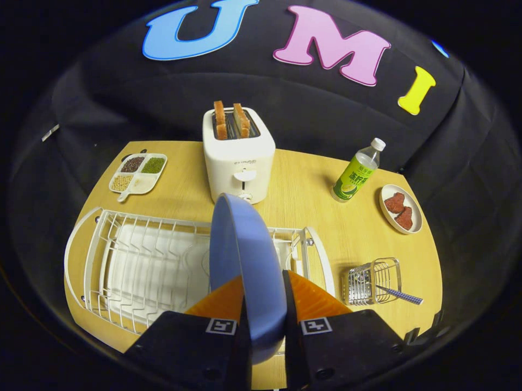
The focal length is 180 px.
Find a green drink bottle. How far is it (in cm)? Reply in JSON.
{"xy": [355, 172], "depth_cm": 36.4}
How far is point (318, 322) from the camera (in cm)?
6.4
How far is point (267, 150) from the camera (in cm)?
27.2
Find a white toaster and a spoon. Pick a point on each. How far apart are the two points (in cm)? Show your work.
White toaster: pixel (238, 157), depth ~ 25.6 cm
Spoon: pixel (399, 294), depth ~ 21.1 cm
Gap across the image ~ 38.4 cm
Depth gap = 25.6 - 21.1 = 4.5 cm
Straight-line distance = sqrt(gap across the image**2 + depth gap**2) = sqrt(38.4**2 + 4.5**2) = 38.7 cm
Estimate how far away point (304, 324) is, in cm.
6.4
